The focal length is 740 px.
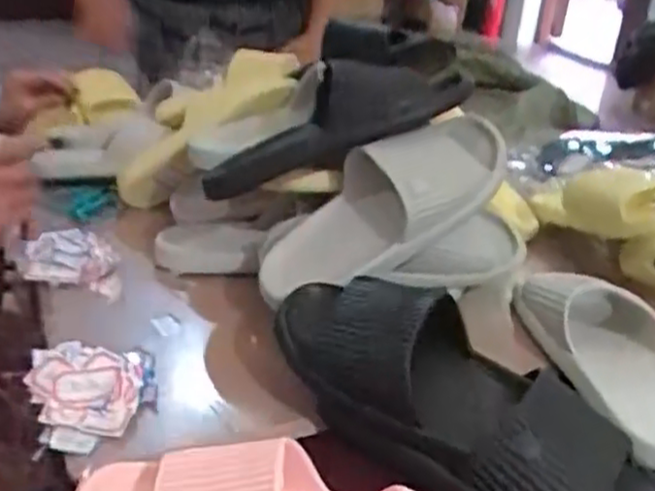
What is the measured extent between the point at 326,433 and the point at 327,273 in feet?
0.47

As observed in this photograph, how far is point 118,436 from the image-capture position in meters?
0.57

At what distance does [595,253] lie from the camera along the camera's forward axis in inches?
36.23

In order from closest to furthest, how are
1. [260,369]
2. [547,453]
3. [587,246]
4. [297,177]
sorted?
[547,453] < [260,369] < [297,177] < [587,246]

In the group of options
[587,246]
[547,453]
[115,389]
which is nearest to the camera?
[547,453]

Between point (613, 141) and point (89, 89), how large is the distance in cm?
79.5

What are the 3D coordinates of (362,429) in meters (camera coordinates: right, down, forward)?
(0.028, 0.145, 0.586)

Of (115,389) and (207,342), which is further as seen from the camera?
(207,342)

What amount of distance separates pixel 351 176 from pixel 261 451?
339 millimetres

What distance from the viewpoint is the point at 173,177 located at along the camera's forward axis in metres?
0.90

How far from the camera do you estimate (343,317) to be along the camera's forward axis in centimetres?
63.3

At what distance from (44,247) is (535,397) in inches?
20.23

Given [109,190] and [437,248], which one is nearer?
[437,248]

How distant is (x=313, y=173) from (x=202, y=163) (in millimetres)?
153

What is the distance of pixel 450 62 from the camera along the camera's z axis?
0.88 metres

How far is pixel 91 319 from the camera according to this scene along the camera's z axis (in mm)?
740

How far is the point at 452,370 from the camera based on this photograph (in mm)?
572

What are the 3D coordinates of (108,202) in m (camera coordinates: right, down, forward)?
(-0.268, -0.053, 0.908)

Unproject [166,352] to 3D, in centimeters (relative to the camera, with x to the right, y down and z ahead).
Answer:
(-15.1, 10.0, 69.7)

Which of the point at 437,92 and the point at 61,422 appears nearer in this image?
the point at 61,422

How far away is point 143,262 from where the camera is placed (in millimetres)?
814

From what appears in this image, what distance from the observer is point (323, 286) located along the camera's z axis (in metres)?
0.66

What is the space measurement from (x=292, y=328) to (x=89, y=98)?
679 mm
